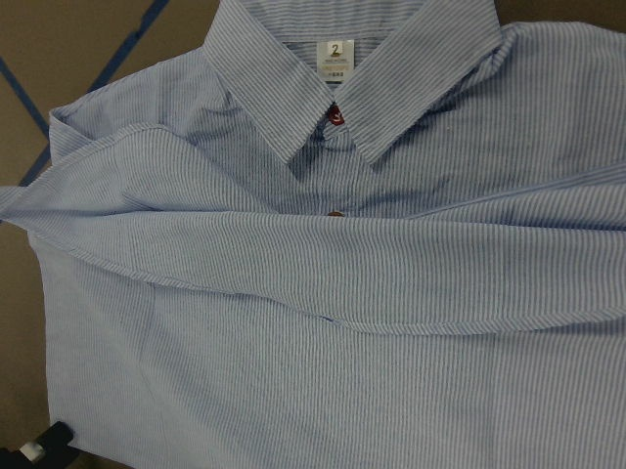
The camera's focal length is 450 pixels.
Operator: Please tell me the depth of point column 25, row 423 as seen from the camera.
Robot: It's roughly 47.0 cm from the lens.
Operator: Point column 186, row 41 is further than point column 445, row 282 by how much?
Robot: 5.5 cm.
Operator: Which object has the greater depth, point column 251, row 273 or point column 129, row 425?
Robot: My answer is point column 129, row 425.
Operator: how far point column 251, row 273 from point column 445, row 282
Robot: About 12.9 cm.
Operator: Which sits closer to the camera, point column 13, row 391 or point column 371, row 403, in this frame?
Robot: Closer: point column 371, row 403
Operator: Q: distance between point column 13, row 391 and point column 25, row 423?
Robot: It's about 3.6 cm.
